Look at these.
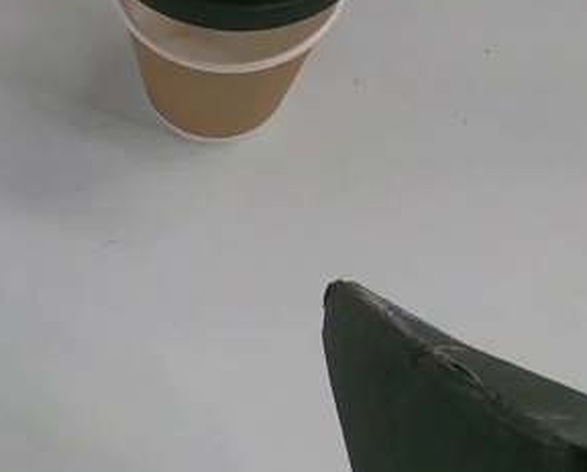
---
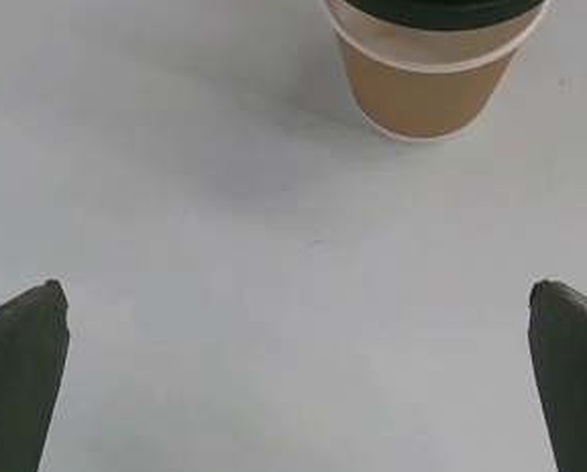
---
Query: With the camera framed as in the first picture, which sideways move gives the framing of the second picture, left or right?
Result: left
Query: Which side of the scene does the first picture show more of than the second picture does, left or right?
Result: right
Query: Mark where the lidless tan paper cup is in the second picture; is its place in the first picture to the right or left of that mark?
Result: left
